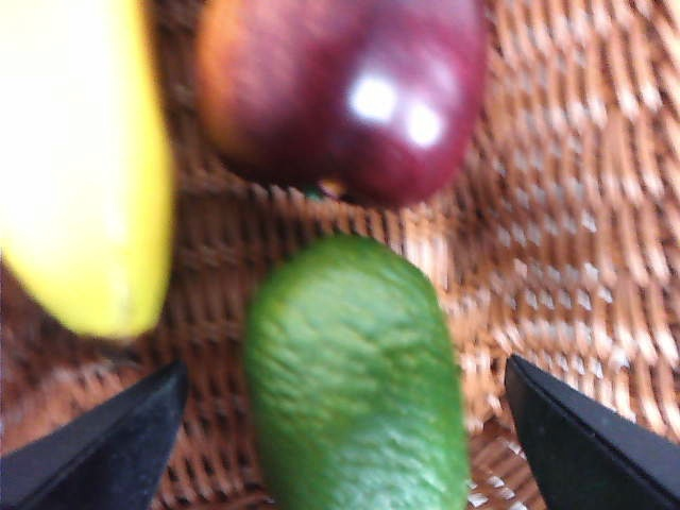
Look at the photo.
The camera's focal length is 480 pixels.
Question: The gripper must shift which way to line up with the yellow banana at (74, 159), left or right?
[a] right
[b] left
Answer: b

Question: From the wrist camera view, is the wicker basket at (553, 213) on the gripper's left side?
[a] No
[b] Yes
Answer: a

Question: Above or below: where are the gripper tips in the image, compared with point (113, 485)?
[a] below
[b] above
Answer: b

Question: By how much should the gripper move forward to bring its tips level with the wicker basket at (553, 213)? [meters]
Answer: 0.025 meters.

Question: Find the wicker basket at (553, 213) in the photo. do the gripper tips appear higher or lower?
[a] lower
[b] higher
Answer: a

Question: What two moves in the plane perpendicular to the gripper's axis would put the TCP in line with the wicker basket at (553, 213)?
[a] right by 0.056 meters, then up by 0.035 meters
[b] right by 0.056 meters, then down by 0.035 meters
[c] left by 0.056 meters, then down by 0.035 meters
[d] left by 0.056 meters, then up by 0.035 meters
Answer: a

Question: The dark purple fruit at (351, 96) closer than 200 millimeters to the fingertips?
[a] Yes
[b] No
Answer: a

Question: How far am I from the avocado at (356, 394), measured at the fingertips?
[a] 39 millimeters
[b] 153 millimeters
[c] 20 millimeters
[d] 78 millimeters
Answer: c

